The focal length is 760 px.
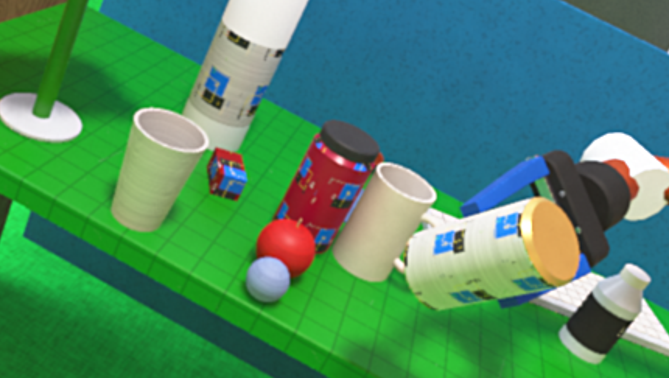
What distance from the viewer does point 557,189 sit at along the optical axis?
0.695 metres

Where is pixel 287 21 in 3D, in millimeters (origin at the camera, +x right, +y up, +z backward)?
(-57, 201, -899)

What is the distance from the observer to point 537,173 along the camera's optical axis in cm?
67.7

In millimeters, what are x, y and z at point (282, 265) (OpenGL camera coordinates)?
(-51, -74, -743)

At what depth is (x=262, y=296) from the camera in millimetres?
733

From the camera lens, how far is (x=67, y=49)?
2.590 feet

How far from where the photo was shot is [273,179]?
0.977 metres

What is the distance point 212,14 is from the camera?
1321 mm

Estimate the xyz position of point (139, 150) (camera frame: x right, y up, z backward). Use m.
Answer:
(-0.184, 0.036, -0.704)

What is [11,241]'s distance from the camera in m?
1.553

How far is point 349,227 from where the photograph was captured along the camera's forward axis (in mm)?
872

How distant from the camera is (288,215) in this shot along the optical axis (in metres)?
0.846
